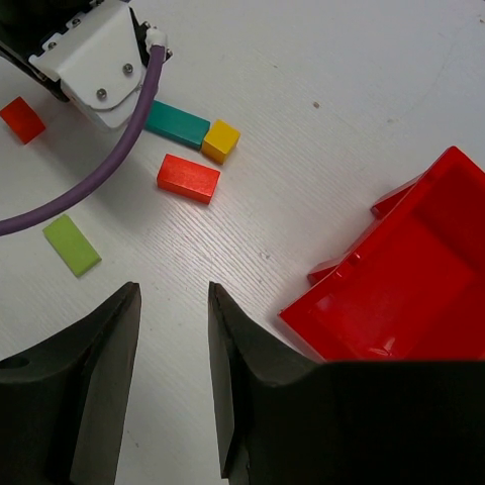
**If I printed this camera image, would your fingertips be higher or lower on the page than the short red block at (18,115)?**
lower

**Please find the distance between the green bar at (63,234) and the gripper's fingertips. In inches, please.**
roughly 8.6 inches

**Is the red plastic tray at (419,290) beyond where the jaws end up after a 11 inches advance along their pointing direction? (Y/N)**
N

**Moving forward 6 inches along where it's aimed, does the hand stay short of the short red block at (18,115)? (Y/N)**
Y

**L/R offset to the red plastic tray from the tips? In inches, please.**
right 8.3 inches

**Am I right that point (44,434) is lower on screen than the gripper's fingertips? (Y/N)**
Y

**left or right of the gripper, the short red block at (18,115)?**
left

